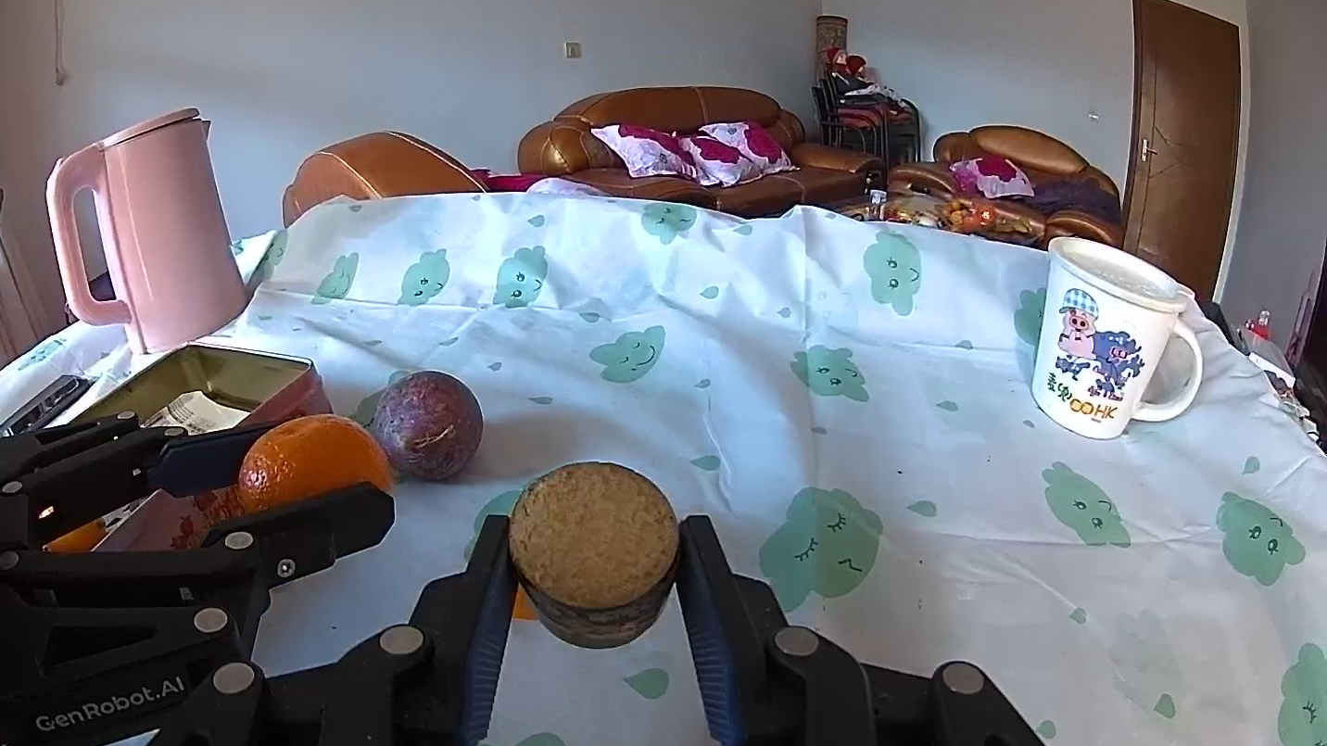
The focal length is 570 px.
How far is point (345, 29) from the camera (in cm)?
196.9
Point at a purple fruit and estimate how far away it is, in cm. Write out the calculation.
Location: (428, 418)
Endpoints: (402, 379), (458, 472)
Span in pixels = √((458 - 402)² + (472 - 379)²) = 109 px
Actual span ≈ 4.8 cm
Distance = focal length × actual span / span in pixels = 570 × 4.8 / 109 = 25.1 cm
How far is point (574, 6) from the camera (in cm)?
256.9
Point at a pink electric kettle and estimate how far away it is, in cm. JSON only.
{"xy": [150, 180], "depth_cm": 36.8}
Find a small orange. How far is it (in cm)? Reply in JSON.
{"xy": [309, 456], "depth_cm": 14.4}
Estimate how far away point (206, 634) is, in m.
0.077
